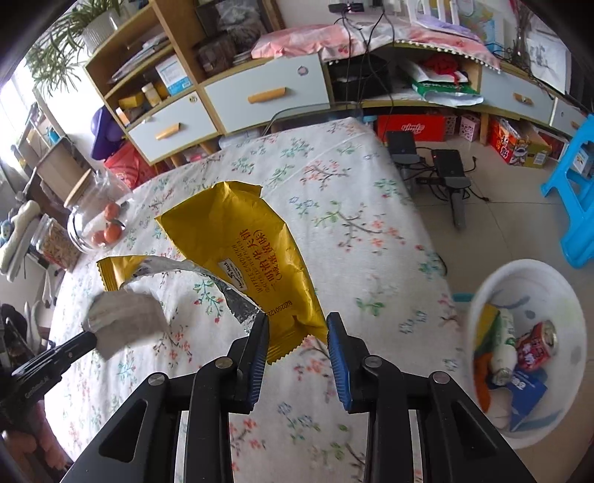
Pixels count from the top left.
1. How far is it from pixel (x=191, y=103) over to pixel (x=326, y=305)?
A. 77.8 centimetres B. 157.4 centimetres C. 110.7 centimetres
A. 77.8 centimetres
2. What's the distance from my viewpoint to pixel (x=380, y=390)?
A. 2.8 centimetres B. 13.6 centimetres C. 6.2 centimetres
C. 6.2 centimetres
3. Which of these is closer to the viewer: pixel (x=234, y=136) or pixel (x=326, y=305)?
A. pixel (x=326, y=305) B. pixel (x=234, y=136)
A. pixel (x=326, y=305)
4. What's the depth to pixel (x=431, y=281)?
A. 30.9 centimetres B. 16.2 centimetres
B. 16.2 centimetres
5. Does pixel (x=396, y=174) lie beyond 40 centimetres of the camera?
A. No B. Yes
A. No
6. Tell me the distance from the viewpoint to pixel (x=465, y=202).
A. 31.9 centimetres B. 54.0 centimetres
B. 54.0 centimetres
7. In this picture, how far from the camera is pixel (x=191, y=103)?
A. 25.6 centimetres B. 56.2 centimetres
B. 56.2 centimetres
